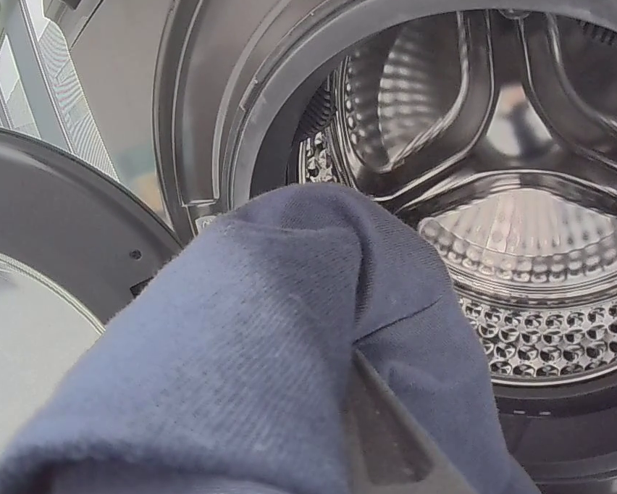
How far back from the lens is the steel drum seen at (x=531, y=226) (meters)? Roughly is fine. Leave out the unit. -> 0.43
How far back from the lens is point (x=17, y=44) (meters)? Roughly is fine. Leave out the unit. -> 1.79
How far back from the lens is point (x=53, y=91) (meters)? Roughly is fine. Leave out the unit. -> 1.88
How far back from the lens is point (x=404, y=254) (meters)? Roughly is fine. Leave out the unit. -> 0.10
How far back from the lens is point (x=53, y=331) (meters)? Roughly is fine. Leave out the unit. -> 0.23
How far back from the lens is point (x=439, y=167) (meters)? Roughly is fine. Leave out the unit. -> 0.45
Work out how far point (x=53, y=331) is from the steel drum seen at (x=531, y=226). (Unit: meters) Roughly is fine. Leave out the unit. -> 0.50
